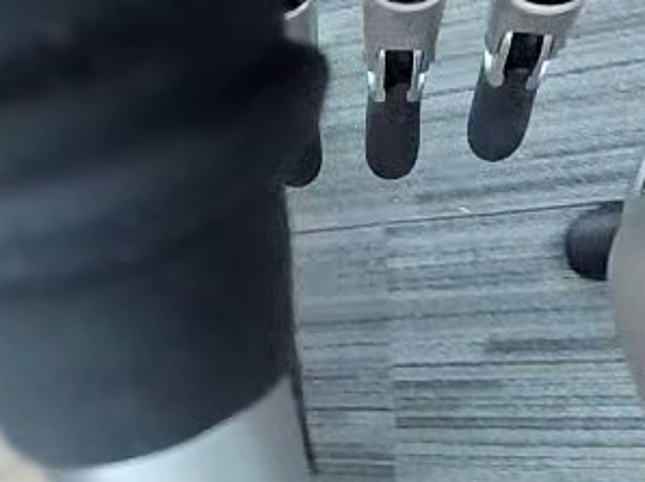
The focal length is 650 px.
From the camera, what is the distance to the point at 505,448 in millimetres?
587

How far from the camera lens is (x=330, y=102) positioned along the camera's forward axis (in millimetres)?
680

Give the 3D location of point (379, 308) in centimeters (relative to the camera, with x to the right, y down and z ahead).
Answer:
(5.6, 6.6, 64.0)

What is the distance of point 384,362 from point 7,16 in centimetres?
61.0

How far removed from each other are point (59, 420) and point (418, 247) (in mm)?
594

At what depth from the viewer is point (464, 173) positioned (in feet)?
2.068

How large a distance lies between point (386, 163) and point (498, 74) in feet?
0.172

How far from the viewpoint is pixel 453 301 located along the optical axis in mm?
618

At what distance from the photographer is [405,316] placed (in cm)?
63.1

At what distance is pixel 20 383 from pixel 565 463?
23.75 inches

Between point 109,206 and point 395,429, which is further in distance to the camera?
point 395,429

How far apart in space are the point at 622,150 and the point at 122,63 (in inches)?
24.21

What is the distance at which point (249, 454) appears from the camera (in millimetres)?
59

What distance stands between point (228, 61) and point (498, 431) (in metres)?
0.598

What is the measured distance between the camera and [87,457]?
5.4 cm

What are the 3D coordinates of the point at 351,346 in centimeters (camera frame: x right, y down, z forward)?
(2.9, 10.6, 64.4)

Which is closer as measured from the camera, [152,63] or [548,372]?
[152,63]

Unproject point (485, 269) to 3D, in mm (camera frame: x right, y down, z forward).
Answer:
(152, 27, 614)

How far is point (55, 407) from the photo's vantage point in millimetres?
52

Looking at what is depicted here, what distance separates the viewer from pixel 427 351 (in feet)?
2.033
